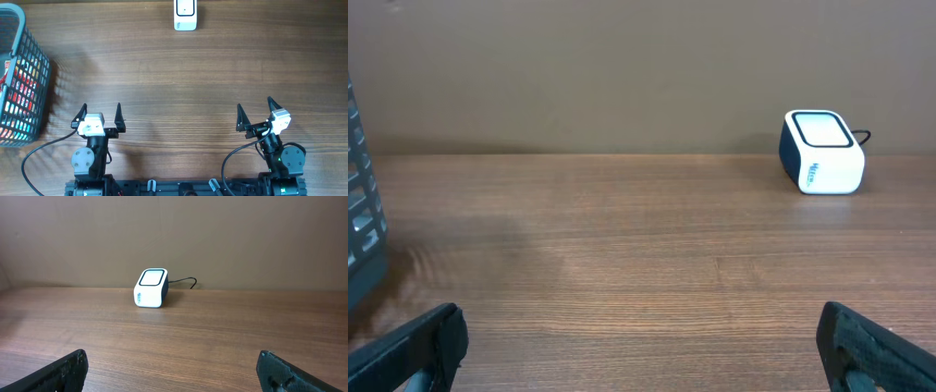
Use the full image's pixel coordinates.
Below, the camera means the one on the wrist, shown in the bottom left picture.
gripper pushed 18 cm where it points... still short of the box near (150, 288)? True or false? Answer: true
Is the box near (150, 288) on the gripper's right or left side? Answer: Left!
